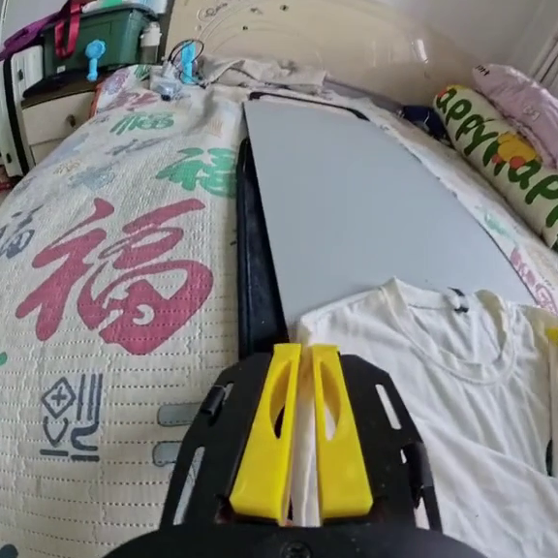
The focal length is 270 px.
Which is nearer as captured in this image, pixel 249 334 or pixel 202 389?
pixel 202 389

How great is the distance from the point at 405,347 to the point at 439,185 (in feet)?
2.500

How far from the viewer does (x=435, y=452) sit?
0.235 metres

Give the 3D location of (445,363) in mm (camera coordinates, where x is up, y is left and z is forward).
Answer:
(-110, -234, 325)

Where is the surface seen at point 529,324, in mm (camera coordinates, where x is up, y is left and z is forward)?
(-67, -555, 443)

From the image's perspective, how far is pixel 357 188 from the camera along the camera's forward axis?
630 millimetres

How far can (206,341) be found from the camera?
315mm

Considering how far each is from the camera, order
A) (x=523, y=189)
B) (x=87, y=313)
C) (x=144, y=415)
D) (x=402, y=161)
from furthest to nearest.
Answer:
(x=523, y=189) → (x=402, y=161) → (x=87, y=313) → (x=144, y=415)

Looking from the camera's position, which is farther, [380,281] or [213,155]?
[213,155]

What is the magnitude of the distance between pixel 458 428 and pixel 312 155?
0.708 metres

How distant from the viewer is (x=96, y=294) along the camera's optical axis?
1.106 feet

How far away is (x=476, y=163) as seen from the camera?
4.723ft

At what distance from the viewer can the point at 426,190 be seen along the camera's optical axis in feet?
2.490

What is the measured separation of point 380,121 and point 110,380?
1706 millimetres

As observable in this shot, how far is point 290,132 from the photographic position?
0.843m

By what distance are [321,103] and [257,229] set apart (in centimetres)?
128.4

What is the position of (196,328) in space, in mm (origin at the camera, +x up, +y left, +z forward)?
(-58, 103, 325)

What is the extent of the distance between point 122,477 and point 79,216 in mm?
463

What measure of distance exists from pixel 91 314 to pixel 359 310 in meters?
0.362

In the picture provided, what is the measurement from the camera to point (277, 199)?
520 mm

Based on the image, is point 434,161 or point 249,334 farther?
point 434,161

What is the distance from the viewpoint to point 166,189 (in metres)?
0.527

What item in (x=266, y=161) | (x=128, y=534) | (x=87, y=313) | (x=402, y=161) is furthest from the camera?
(x=402, y=161)
